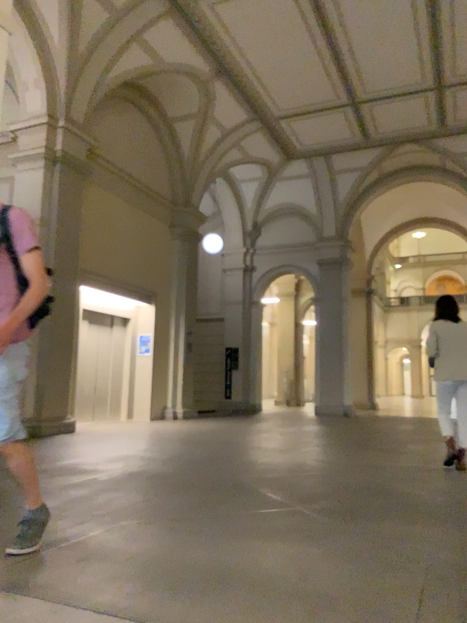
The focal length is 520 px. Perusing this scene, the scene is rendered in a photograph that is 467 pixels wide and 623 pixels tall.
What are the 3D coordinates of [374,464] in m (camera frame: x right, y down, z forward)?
(1.27, 1.41, 4.75)

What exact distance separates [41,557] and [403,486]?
105 inches

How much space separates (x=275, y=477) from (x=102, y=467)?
1458 mm

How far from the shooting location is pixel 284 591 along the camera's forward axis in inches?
78.7

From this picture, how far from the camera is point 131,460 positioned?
15.7 ft

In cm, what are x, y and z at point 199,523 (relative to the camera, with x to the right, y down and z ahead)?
(-19, 118, 289)

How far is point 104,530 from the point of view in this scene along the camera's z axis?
8.91 feet

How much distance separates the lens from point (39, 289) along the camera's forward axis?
2.35m

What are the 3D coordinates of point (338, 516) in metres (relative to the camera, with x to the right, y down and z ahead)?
(0.61, 1.22, 3.10)

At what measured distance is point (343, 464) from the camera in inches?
187

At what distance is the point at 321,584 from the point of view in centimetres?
208

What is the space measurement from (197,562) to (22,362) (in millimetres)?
1156

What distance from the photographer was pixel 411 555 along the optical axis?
244 cm

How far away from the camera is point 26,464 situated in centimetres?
239

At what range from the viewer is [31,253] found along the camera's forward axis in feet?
7.62
